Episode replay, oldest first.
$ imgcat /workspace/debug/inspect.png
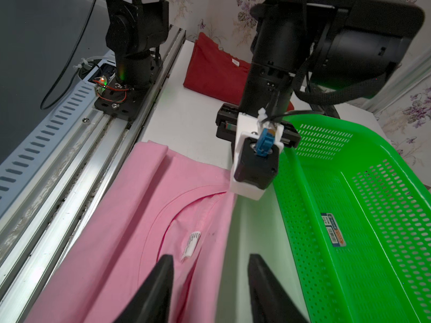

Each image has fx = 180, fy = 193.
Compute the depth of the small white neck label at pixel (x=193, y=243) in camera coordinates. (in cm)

about 22.8cm

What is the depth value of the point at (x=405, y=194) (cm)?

about 33.0cm

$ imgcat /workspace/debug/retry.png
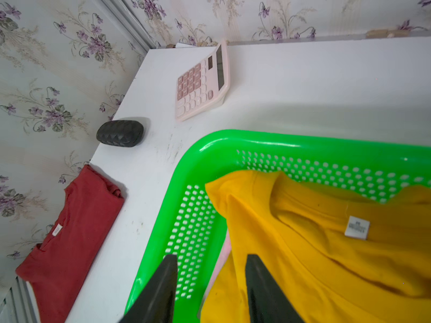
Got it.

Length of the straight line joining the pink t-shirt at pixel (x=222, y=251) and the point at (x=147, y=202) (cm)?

about 18.1cm

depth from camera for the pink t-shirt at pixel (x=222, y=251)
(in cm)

about 25.2cm

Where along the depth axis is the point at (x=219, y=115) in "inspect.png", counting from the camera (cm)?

about 21.9cm

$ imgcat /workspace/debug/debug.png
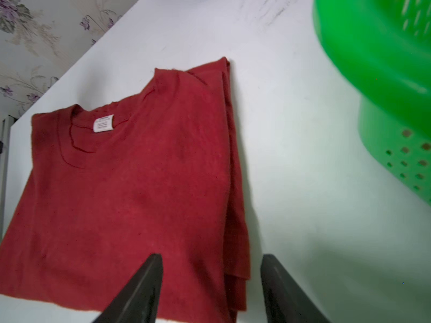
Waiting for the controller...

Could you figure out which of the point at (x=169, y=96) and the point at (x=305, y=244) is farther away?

the point at (x=169, y=96)

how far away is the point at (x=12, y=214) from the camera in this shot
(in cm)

about 23.5cm

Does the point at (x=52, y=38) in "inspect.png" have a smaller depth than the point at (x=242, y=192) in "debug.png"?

no

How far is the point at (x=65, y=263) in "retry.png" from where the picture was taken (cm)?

about 37.4cm

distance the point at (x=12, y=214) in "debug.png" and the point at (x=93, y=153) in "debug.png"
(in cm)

about 15.8cm

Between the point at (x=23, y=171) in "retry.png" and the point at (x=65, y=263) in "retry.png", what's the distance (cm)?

about 25.4cm

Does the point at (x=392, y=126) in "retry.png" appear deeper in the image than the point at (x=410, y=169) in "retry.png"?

yes

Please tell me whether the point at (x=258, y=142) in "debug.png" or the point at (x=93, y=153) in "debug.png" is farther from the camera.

the point at (x=93, y=153) in "debug.png"

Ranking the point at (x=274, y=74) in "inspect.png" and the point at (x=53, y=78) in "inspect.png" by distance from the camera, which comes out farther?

the point at (x=53, y=78) in "inspect.png"

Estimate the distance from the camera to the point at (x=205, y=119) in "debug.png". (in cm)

about 16.1cm

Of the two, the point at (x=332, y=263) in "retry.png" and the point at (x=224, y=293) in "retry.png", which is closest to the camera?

the point at (x=332, y=263) in "retry.png"

